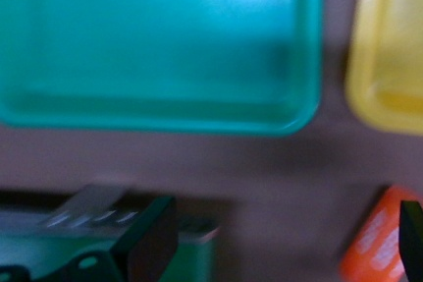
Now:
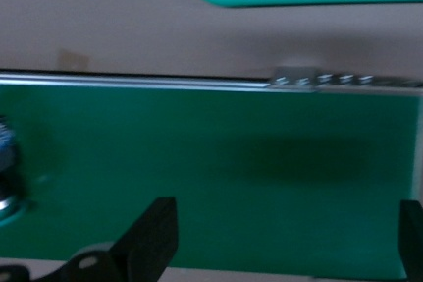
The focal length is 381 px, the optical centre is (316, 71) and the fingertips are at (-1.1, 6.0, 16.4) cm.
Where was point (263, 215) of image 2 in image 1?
out of view
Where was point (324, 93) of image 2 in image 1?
[97, 237]
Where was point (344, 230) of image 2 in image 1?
out of view
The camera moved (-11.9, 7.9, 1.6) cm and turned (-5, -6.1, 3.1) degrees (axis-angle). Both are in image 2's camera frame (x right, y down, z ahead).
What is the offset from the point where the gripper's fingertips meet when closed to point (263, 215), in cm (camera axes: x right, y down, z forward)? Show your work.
In image 1: out of view, so can't triangulate
Estimated depth ≈ 28.4 cm
Right of the camera = (x - centre x) · depth / focal length = (263 - 316) · 28.4 / 381 = -4.0 cm
Down from the camera = (y - centre y) · depth / focal length = (215 - 71) · 28.4 / 381 = 10.7 cm
From the fingertips = (right, down, depth) - fingertips = (-4.0, 10.7, 28.4) - (-1.1, 6.0, 16.4) = (-2.9, 4.7, 12.0) cm
Between the fingers? no
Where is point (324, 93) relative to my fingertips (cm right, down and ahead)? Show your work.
In image 1: (97, 237)
Lens distortion: small
Corrected for the turn = (97, 237) rotated by (5, 6.1, -3.1) degrees = (162, 201)
Parallax in x = 162 - 324 = -162 px
Pixels from centre = 162 - 316 = -154 px
Depth = (focal length · move right - pixels from centre · move ahead) / parallax = (381 · (-11.9) - (-154) · 1.6) / (-162) = (-4533.9 - (-246.4)) / (-162) = -4287.5 / (-162) = 26.5 cm
Right of the camera = (x - centre x) · depth / focal length = (324 - 316) · 26.5 / 381 = 0.6 cm
Down from the camera = (y - centre y) · depth / focal length = (93 - 71) · 26.5 / 381 = 1.5 cm
From the fingertips = (right, down, depth) - fingertips = (0.6, 1.5, 26.5) - (-1.1, 6.0, 16.4) = (1.7, -4.5, 10.1) cm
Between the fingers? no
